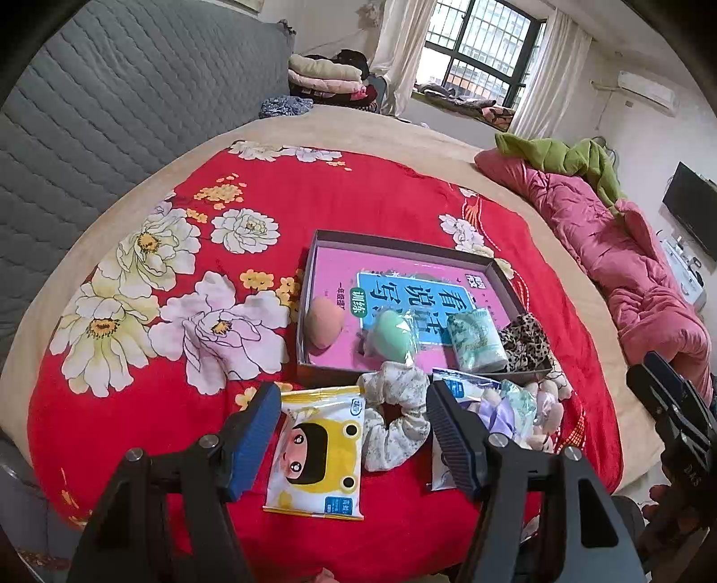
[request] Is the pink book at (403, 269) at a shallower depth than the white-and-blue packet at (466, 386)? Yes or no?
[reply] no
[request] How much distance separates the camera from the spot at pixel (413, 499) (cm)?
[reply] 19.5
[request] What's the range from the camera to the spot at pixel (169, 410) (cm)?
[reply] 19.2
[request] What's the straight distance from the spot at pixel (489, 299) over to the white-and-blue packet at (466, 386) (cm)?
[reply] 20.8
[request] Need depth of the spot at pixel (307, 458) from the camera. Give it in cm.
[reply] 19.0
[request] camera to the spot at pixel (258, 132) distance pls
Give it in cm.
[reply] 74.1
[request] The spot at pixel (470, 319) and the spot at pixel (489, 299): which is further from the camera?
[reply] spot at pixel (489, 299)
[request] I'd like the distance from the camera to the spot at pixel (288, 348). Give it in cm.
[reply] 26.7
